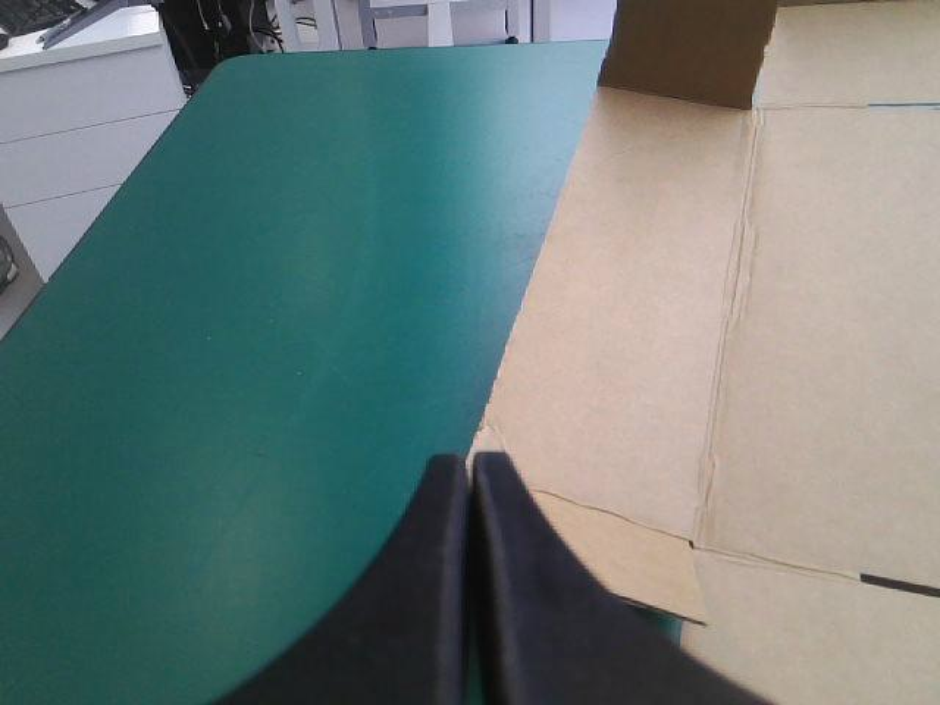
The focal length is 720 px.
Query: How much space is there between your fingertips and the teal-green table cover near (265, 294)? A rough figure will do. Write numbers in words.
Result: Thirty-four centimetres
